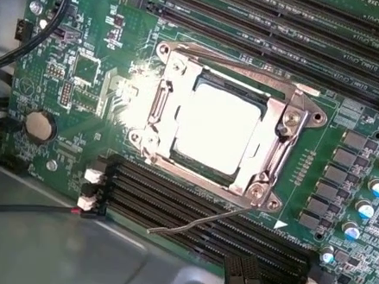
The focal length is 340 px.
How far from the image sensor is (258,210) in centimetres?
19.7

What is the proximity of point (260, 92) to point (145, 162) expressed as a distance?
8.0 cm

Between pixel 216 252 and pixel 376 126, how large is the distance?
119mm

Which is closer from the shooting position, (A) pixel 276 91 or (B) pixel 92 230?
(A) pixel 276 91

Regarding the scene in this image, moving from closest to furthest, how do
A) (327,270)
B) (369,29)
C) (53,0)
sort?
(369,29), (327,270), (53,0)

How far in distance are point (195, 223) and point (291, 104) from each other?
0.299ft

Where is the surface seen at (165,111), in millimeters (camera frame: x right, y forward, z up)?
(-13, 199, 18)

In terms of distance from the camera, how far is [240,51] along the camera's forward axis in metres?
0.18

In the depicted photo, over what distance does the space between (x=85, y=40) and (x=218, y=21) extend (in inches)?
3.26

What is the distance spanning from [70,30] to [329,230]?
0.19 meters

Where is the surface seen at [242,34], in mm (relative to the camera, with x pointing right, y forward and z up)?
(28, 181, 57)

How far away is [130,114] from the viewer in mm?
213

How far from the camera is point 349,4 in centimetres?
16.2

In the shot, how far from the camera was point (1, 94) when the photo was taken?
0.859 feet

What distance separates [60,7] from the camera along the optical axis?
0.623 ft

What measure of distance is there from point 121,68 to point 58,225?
0.341ft

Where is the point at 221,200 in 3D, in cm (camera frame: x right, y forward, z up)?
(2.0, 20.4, -3.6)

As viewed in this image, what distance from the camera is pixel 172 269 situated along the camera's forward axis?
0.693 ft

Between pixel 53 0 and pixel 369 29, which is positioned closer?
pixel 369 29

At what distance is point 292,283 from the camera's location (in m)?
0.20

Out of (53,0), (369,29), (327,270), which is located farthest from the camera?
(53,0)

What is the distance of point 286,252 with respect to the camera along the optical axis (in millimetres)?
196

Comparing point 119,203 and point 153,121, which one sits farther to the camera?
point 119,203
